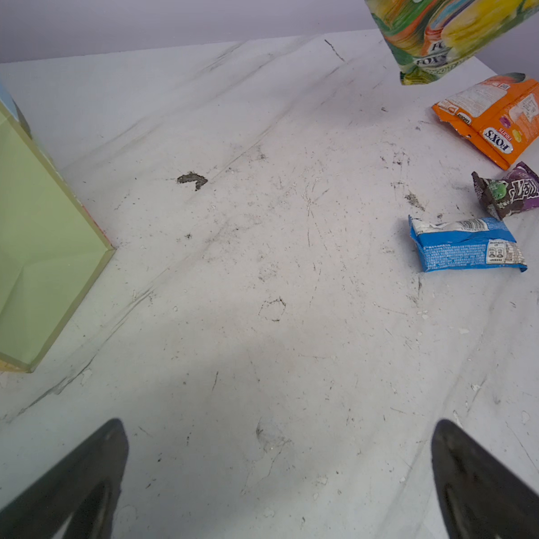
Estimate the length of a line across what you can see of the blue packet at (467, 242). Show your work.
True span ≈ 5.0 cm
Edge pixels: (467, 220), (468, 269)
Apparent span = √((468 − 467)² + (269 − 220)²) = 49 px
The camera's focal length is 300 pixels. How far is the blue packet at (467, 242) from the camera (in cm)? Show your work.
Depth = focal length × true span ÷ apparent span = 300 × 5.0 ÷ 49 = 30.6 cm
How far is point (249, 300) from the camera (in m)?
0.269
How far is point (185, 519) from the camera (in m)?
0.189
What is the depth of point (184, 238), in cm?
29.5
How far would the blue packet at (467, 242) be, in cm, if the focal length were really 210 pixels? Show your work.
Depth = focal length × true span ÷ apparent span = 210 × 5.0 ÷ 49 = 21.4 cm
